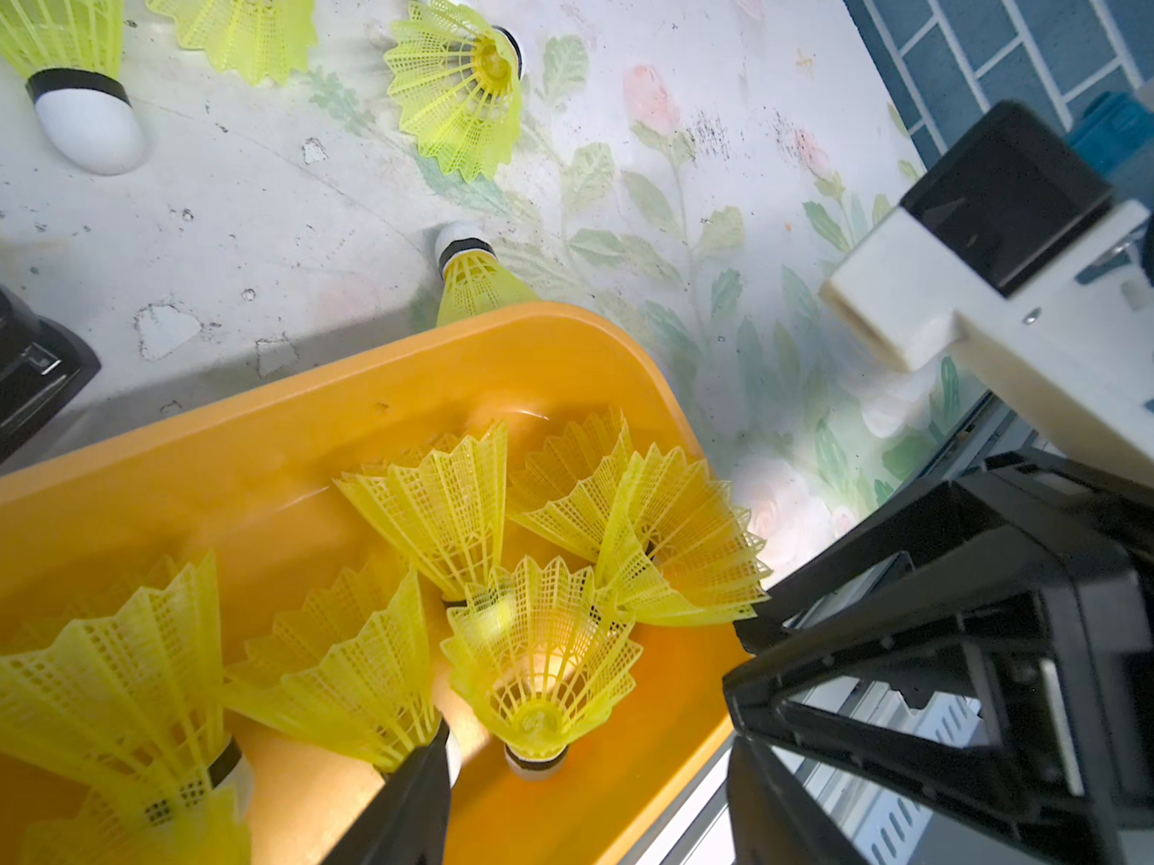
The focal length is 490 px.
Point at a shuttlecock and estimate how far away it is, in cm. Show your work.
Location: (453, 62)
Edges: (389, 87), (521, 89)
Size in pixels = √((521 - 389)² + (89 - 87)²) = 132 px
Real size ≈ 6.3 cm
Depth = focal length × real size / size in pixels = 490 × 6.3 / 132 = 23.4 cm
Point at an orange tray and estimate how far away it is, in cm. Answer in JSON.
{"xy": [217, 480], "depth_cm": 14.7}
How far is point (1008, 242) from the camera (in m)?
0.105
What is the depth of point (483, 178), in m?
0.256
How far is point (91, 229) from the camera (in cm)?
17.9
